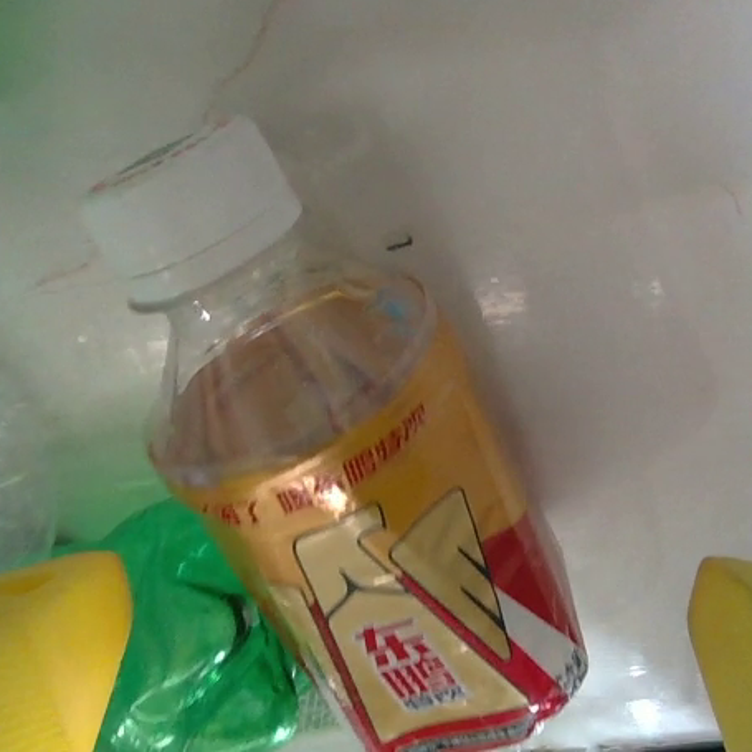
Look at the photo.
<question>Is the target, the crumpled green bottle @ (190,638), left or right of where the fingers are?</question>
<answer>Left.</answer>
<question>In the camera's picture, would you move the gripper up or down to point at the crumpled green bottle @ (190,638)?</question>
<answer>Down.</answer>
<question>Determine if the end effector, advanced 40 mm along its pointing direction, would still be short of the crumpled green bottle @ (190,638). Answer yes or no.</question>
<answer>No.</answer>
